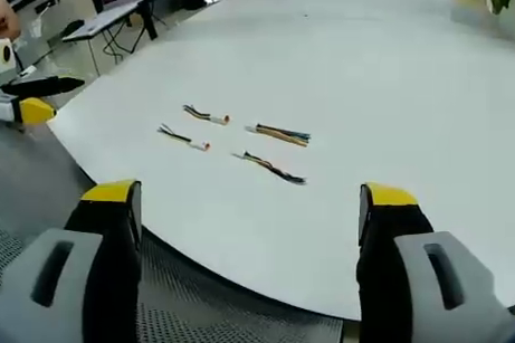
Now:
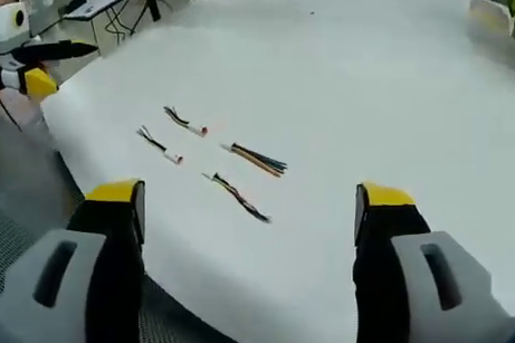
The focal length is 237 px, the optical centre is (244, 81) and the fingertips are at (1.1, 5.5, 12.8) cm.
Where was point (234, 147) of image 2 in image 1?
[259, 127]
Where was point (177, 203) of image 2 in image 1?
[210, 184]
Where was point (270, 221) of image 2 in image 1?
[306, 183]
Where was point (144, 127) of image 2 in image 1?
[165, 125]
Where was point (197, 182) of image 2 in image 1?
[227, 162]
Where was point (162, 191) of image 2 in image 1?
[193, 176]
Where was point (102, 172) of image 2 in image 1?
[121, 171]
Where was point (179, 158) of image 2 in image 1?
[206, 145]
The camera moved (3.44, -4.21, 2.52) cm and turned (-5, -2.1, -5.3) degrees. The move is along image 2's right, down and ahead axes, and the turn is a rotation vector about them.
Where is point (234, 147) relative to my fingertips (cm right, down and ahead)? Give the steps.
Same point in image 1: (259, 127)
Lens distortion: small
With the camera's turn undone = (259, 127) rotated by (5, 2.1, 5.3) degrees = (264, 108)
Shift in y = 108 - 147 = -39 px
Pixels from centre = 108 - 81 = 27 px
Depth = (focal length * move down - pixels from centre * move ahead) / shift = (237 * (-4.21) - 27 * 2.52) / (-39) = (-997.77 - 68.04) / (-39) = -1065.81 / (-39) = 27.3 cm
Right of the camera ~ -1.3 cm
Down from the camera ~ 7.8 cm
From the fingertips = (right, down, depth) - fingertips = (-1.3, 7.8, 27.3) - (1.1, 5.5, 12.8) = (-2.4, 2.3, 14.5) cm
Between the fingers? no
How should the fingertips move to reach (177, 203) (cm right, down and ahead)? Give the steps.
Same point in image 1: (210, 184)
Lens distortion: too large to triangulate
Depth ~ 21.5 cm
Right of the camera ~ -7.0 cm
Down from the camera ~ 12.7 cm
From the fingertips = (right, down, depth) - fingertips = (-7.0, 12.7, 21.5) - (1.1, 5.5, 12.8) = (-8.1, 7.2, 8.7) cm
Between the fingers? no
